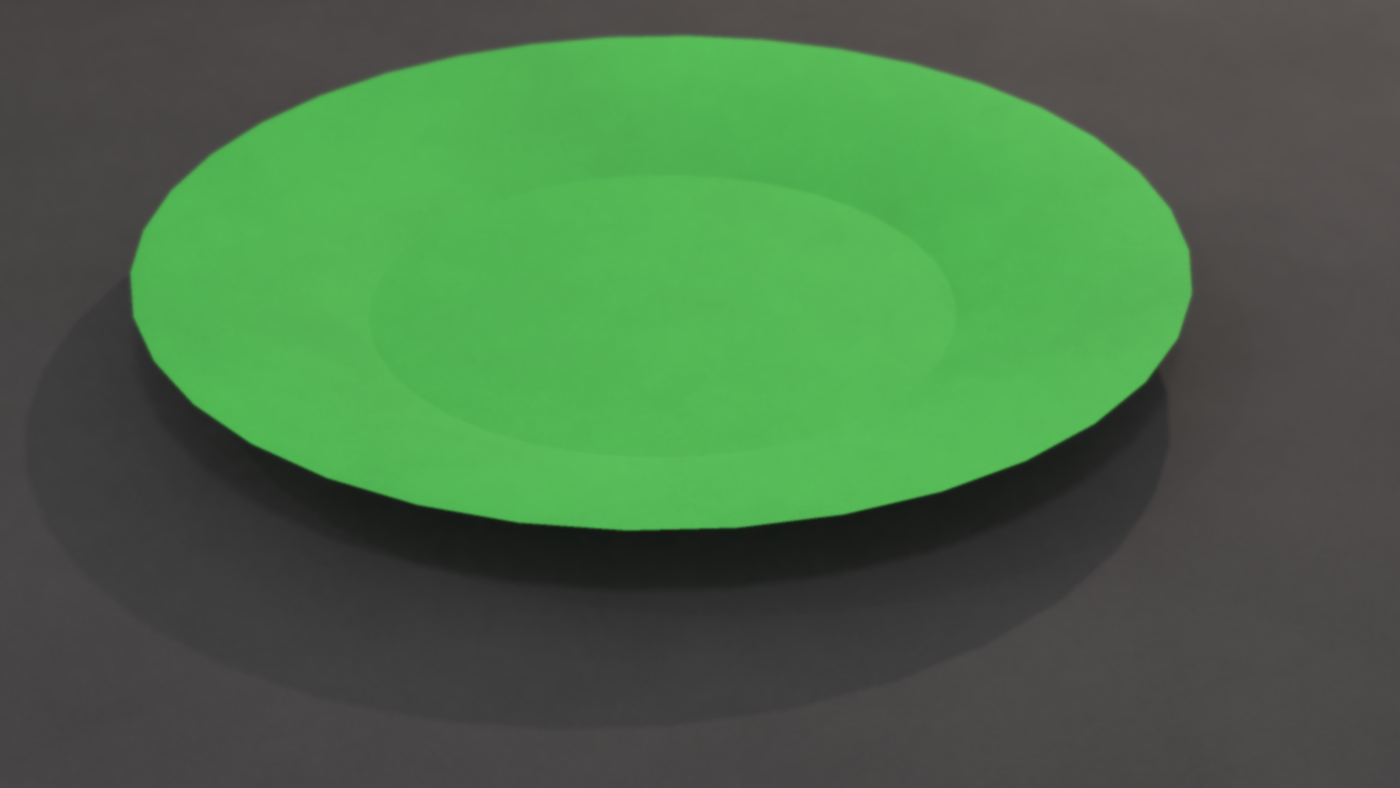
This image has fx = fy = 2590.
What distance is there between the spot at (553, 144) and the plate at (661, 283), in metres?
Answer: 0.05 m
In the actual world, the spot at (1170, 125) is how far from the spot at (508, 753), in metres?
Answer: 0.24 m
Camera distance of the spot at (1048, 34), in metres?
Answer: 0.58 m
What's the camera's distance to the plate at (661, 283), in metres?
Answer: 0.47 m
